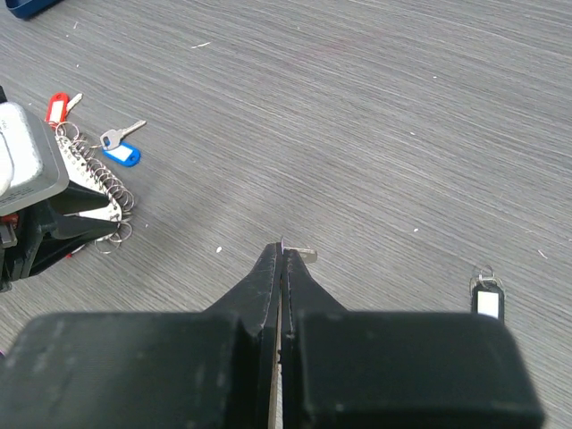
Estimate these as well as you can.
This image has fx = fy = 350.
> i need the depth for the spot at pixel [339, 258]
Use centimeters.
29.7
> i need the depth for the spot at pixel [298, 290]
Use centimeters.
9.5
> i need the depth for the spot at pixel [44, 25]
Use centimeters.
45.2
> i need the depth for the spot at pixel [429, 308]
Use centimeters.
27.3
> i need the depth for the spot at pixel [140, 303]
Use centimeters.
31.8
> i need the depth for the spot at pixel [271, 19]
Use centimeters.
38.7
